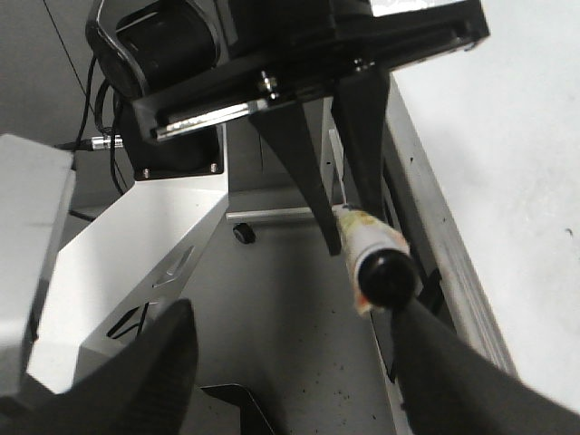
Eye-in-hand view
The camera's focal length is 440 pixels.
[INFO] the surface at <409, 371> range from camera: 9.8cm
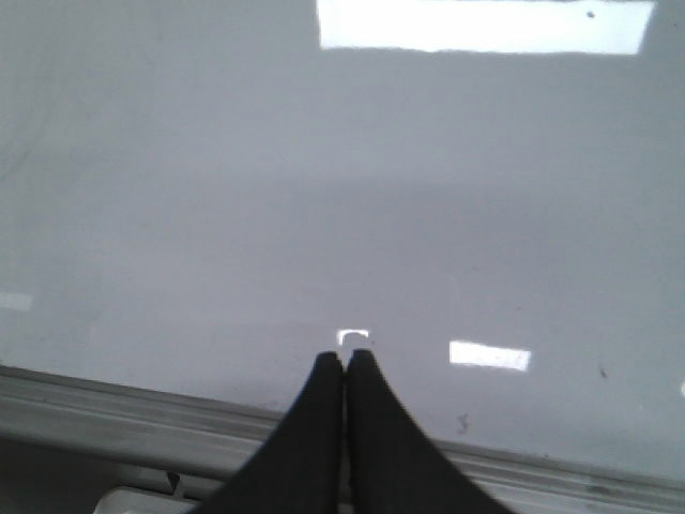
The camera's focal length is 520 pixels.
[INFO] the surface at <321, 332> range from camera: 16.0cm
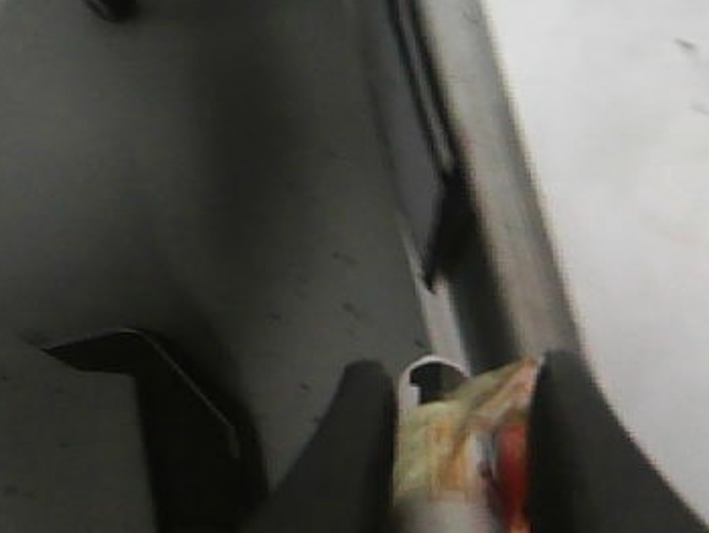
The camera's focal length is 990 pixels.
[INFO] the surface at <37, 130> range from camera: 126.6cm
